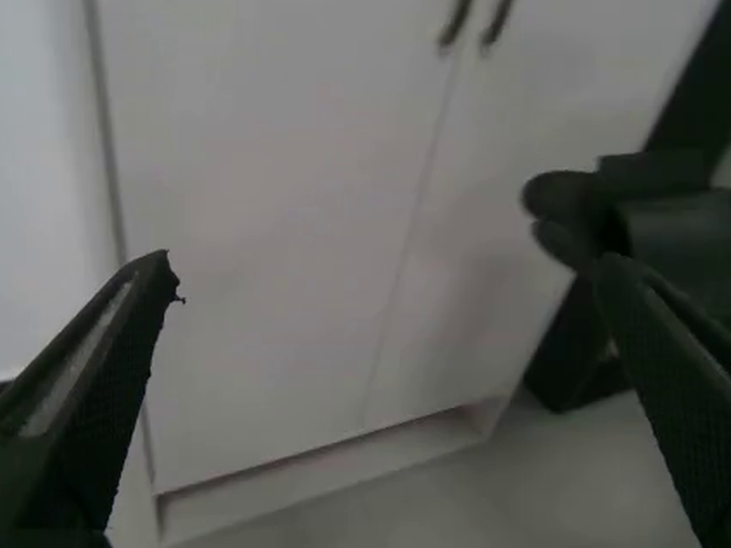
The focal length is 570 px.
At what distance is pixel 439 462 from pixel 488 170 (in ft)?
1.50

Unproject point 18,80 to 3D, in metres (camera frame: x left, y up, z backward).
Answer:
(0.301, 0.168, -0.467)

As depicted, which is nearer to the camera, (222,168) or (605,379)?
(222,168)

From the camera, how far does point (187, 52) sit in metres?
0.29

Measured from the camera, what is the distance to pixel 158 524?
0.60 metres

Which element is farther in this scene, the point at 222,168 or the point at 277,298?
the point at 277,298

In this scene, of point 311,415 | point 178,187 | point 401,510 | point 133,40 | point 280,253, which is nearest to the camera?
point 133,40

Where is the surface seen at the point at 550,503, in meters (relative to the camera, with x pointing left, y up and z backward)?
(-0.249, -0.313, -0.753)

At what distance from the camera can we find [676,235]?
0.24m

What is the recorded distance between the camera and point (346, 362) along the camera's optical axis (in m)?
0.54

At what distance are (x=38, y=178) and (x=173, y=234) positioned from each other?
10.37 inches

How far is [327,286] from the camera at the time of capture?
453 millimetres

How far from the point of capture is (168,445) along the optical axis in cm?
47.4

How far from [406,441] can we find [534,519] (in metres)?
0.19

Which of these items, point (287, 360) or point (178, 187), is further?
point (287, 360)

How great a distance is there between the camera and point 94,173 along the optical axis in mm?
301

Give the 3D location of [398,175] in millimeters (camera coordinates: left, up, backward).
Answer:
(-23, 74, -422)

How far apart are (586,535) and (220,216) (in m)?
0.65

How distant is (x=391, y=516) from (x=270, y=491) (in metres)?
0.16

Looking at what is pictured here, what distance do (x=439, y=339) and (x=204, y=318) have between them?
27.1 centimetres

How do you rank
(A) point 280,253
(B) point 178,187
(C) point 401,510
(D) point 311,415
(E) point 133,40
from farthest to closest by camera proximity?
1. (C) point 401,510
2. (D) point 311,415
3. (A) point 280,253
4. (B) point 178,187
5. (E) point 133,40

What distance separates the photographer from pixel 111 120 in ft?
0.95

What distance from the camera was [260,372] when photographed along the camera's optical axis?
47.8 cm
